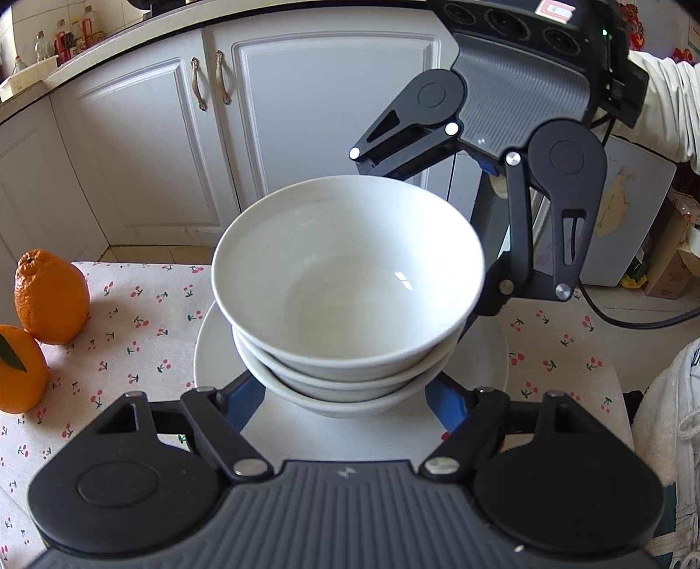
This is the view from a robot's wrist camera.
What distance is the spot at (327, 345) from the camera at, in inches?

around 5.5 in

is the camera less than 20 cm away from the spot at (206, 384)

yes

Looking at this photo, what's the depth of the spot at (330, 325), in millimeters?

around 147 mm

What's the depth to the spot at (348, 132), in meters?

around 0.704 m

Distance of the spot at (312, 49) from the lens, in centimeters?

around 55.0 cm

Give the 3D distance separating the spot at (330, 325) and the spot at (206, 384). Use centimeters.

around 8.1 cm

